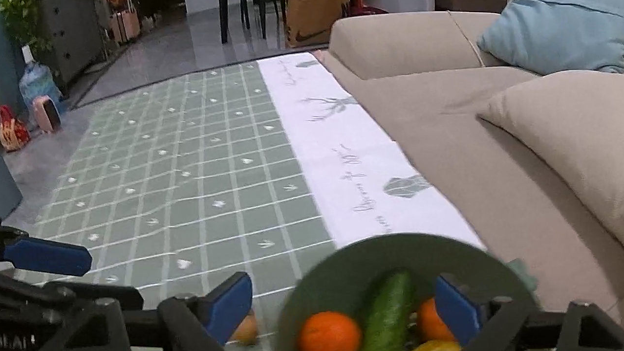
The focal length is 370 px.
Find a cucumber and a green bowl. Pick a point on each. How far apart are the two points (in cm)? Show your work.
Cucumber: at (394, 300), depth: about 28.1 cm
Green bowl: at (340, 284), depth: about 29.6 cm
Difference in the image plane: about 4.4 cm
Depth difference = 29.6 - 28.1 = 1.5 cm
Total distance = sqrt(difference in the image plane^2 + depth difference^2) = sqrt(4.4^2 + 1.5^2) = 4.6 cm
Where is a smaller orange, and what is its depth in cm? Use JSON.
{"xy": [329, 337], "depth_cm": 24.5}
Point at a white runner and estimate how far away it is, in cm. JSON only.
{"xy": [367, 191], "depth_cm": 48.1}
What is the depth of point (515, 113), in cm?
52.4
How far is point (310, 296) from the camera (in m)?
0.27
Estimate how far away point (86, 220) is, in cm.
45.6
